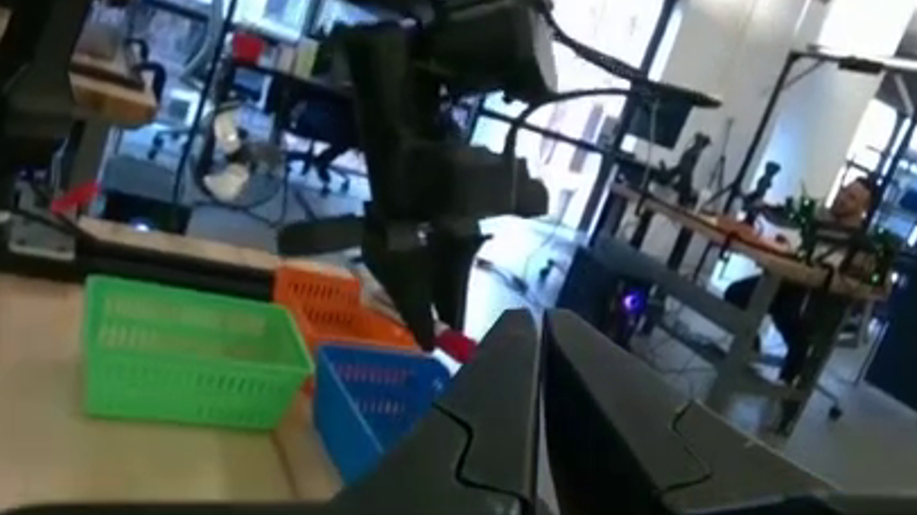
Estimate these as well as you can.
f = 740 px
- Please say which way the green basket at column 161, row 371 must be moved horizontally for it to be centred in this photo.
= right
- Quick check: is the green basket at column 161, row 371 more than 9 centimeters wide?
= yes
